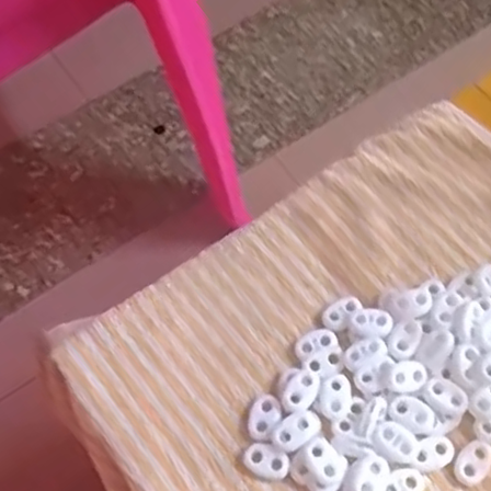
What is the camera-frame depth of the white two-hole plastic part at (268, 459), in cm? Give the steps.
Edges: (241, 461), (289, 461)
Physical size parallel to the image plane ≈ 2.3 cm
Size in the image = 289 − 241 = 48 px
Focal length ≈ 710 px
Distance = focal length × physical size / size in the image = 710 × 2.3 / 48 = 34.0 cm
